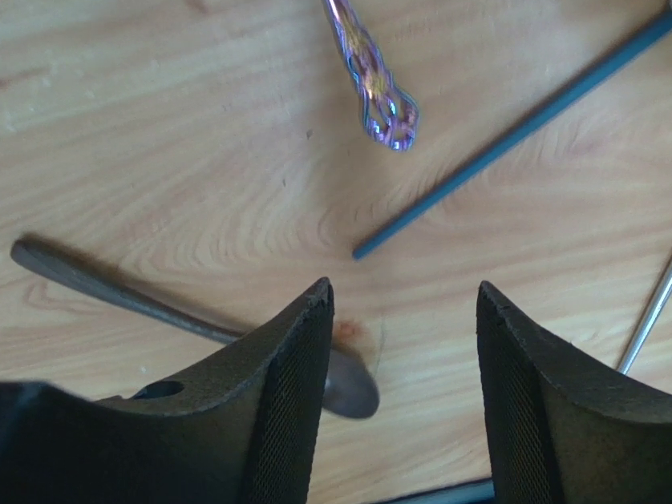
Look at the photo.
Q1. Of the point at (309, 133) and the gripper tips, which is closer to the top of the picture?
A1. The point at (309, 133).

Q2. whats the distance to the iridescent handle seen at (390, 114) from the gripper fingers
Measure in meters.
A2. Approximately 0.073 m.

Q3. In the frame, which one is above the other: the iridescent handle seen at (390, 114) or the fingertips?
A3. The iridescent handle seen at (390, 114).

